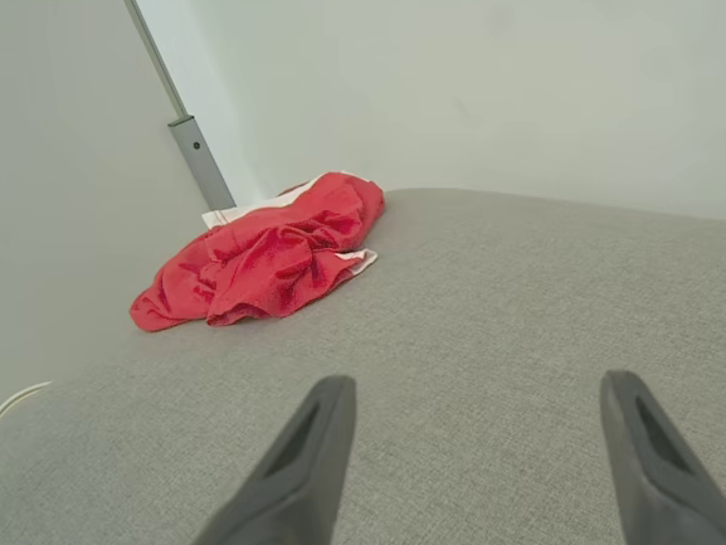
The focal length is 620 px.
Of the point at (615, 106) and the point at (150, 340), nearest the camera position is the point at (150, 340).
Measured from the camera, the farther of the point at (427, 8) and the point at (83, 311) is the point at (83, 311).
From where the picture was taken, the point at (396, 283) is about 42.7 centimeters away.
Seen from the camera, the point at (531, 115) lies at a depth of 68.9 centimeters.
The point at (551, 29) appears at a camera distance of 62.5 centimeters.
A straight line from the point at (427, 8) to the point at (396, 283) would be 44.1 centimeters long.
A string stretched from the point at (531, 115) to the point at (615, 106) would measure 10.9 centimeters.
